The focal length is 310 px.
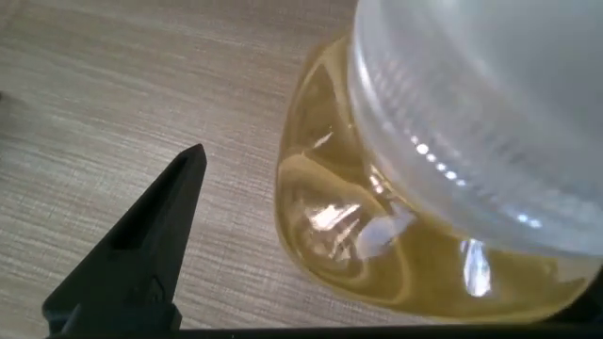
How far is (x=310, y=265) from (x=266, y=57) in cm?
16.2

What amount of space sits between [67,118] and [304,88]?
0.573 feet

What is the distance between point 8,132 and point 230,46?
0.560 feet

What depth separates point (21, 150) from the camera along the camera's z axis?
0.210 meters

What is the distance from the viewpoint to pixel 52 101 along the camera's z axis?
0.224 m

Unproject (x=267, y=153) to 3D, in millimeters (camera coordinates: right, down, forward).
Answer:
(-23, -11, 218)

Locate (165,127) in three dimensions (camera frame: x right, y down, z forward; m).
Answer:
(-0.097, -0.029, 0.220)

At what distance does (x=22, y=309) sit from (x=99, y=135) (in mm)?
115

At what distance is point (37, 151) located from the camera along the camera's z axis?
211 mm

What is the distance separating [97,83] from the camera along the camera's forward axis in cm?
22.9

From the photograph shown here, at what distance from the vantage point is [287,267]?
193mm

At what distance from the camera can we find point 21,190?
0.654 ft

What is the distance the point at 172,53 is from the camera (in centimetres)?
24.1

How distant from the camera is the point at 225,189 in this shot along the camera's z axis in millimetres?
208

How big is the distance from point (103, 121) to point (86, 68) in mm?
49

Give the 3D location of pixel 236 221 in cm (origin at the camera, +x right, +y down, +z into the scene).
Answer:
(-4.2, 3.6, 20.2)

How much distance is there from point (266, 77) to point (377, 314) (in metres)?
0.182

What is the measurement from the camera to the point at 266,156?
0.217 metres
